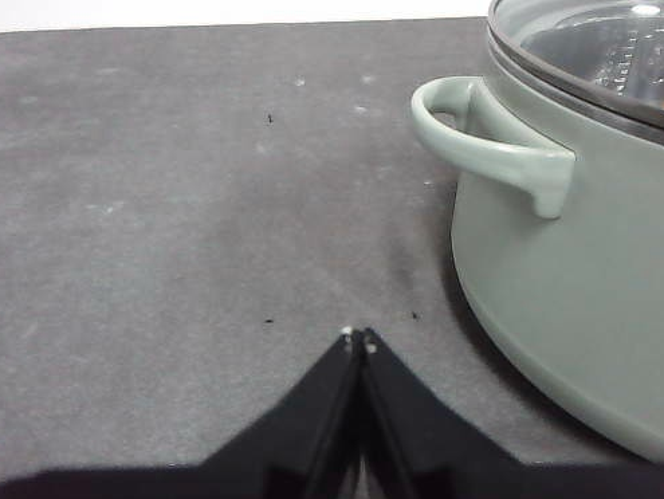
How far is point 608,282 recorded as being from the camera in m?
0.193

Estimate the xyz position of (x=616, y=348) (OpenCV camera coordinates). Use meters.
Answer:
(0.095, 0.033, 0.201)

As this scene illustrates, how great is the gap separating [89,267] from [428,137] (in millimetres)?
226

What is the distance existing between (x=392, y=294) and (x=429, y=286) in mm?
21

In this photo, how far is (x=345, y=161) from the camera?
441 mm

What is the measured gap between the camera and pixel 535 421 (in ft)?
0.830

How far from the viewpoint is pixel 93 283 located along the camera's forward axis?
0.336 metres

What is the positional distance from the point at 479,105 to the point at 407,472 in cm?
18.1

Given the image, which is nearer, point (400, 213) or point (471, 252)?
point (471, 252)

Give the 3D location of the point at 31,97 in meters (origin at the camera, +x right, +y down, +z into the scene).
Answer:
(-0.271, -0.138, 0.562)

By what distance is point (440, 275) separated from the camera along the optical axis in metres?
0.332

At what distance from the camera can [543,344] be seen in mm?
226

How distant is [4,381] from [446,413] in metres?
0.252

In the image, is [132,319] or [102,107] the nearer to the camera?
[132,319]

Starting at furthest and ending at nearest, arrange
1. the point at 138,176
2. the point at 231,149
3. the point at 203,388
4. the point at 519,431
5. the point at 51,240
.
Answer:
the point at 231,149
the point at 138,176
the point at 51,240
the point at 203,388
the point at 519,431

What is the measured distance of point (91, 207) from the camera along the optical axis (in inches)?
15.80

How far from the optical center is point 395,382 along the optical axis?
104mm

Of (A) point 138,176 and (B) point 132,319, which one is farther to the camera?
(A) point 138,176

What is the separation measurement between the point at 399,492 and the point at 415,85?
20.29 inches

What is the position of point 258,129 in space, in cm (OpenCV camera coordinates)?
(-6.0, -9.7, 49.2)

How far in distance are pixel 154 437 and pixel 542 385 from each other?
156mm

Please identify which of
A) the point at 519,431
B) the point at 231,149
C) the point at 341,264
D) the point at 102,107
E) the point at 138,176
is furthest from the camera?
the point at 102,107

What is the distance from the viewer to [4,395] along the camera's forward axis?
276 millimetres
